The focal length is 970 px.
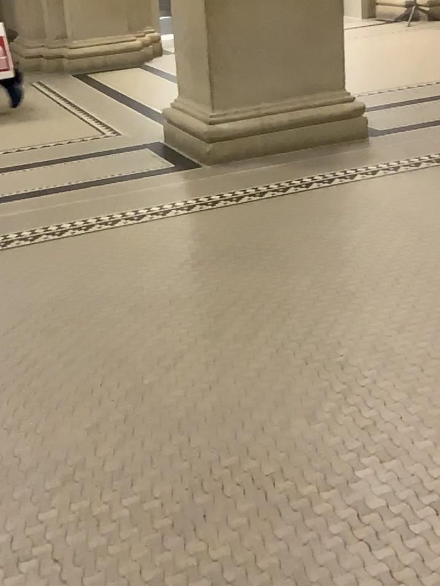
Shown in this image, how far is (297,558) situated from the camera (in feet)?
7.24

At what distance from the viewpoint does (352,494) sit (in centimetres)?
241

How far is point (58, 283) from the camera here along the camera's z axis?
3778 millimetres

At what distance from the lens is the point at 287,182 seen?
477 centimetres

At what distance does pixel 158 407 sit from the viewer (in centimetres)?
284

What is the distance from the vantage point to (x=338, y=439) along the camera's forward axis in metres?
2.63

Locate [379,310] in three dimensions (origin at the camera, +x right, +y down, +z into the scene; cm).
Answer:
(54, 6, 334)

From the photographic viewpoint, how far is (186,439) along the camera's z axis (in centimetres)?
267

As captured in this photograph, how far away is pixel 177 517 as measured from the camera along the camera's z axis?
2362mm

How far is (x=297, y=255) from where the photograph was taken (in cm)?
386
